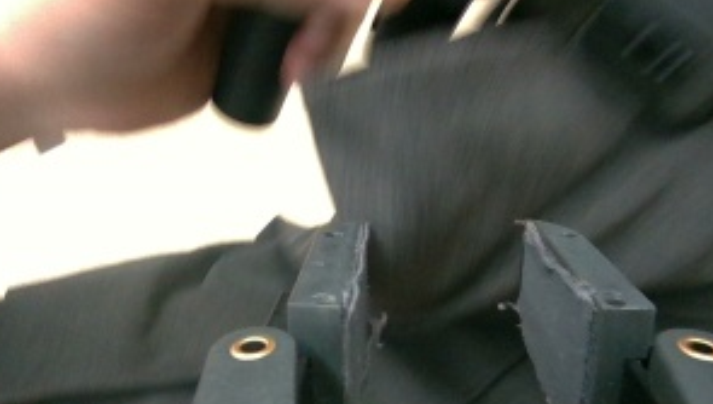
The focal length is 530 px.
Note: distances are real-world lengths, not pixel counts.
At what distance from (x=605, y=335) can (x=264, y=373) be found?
0.147 feet

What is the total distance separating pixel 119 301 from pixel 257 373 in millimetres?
216

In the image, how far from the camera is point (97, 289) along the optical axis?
258 millimetres

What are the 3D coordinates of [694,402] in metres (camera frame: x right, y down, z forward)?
(0.037, 0.022, 0.053)

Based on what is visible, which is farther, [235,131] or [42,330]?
[235,131]

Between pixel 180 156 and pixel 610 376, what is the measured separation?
353 millimetres

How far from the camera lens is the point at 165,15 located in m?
0.125

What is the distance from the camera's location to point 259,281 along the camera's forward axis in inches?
10.03

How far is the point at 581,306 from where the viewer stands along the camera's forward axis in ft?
0.233

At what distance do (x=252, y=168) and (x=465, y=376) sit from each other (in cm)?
20.4

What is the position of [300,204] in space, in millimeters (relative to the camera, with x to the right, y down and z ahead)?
(-32, 2, 313)

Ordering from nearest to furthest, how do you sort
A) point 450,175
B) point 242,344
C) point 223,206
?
point 242,344 → point 450,175 → point 223,206

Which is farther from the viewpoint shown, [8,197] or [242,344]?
[8,197]

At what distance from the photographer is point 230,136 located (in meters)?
0.387

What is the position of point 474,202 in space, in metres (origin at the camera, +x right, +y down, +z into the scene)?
(0.031, 0.000, 0.135)

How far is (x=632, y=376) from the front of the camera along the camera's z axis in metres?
0.066

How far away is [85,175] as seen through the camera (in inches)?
15.19

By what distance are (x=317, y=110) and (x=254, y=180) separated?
0.210m

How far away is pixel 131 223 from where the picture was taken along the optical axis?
0.334 m

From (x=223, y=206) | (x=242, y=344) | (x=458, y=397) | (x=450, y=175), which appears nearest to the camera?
(x=242, y=344)

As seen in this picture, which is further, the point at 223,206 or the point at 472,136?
the point at 223,206

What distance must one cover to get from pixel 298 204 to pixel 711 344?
0.863ft

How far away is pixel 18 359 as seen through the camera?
0.238 m
